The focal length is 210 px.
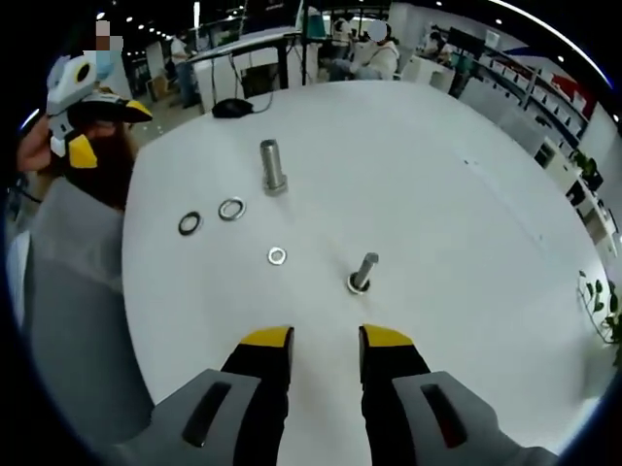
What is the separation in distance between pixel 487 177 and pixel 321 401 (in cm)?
44.9

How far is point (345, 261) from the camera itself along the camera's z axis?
19.6cm

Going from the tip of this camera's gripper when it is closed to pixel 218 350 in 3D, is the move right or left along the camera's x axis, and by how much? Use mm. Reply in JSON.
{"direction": "left", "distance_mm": 92}

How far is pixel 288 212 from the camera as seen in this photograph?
22.8cm

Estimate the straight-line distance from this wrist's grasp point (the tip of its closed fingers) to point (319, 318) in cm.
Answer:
4.2

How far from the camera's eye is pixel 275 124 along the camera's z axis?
34.6cm

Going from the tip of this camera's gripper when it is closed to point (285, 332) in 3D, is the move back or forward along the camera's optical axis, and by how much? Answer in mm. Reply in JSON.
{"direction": "back", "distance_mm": 31}

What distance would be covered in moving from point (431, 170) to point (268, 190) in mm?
249

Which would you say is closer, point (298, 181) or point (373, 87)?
point (298, 181)

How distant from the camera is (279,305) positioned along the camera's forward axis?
0.172 meters

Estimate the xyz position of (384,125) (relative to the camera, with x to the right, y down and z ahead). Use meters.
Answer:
(0.132, -0.224, 0.357)

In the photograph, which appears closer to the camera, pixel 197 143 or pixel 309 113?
pixel 197 143

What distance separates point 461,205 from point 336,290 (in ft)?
0.727

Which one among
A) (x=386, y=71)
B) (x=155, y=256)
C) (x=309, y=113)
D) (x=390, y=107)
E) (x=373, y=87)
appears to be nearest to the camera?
(x=155, y=256)

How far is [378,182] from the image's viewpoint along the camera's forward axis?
0.850ft

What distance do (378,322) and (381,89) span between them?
2.209ft

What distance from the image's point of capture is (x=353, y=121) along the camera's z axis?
35.8 centimetres

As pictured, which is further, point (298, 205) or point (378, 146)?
point (378, 146)

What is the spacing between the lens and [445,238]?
21.3cm

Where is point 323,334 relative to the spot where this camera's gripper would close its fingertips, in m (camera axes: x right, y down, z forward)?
(0.000, 0.020, 0.034)

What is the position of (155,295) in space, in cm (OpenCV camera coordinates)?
(-18.0, 6.4, 16.7)

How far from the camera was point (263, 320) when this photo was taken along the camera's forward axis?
0.164m

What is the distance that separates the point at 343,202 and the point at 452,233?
14.2 cm

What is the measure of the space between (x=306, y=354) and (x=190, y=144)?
0.417 meters

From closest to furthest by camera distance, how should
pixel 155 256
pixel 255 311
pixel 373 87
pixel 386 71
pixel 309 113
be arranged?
pixel 255 311, pixel 155 256, pixel 309 113, pixel 373 87, pixel 386 71

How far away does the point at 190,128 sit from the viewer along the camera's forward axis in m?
0.367

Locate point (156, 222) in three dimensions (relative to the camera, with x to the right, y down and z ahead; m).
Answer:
(-0.223, -0.020, 0.220)
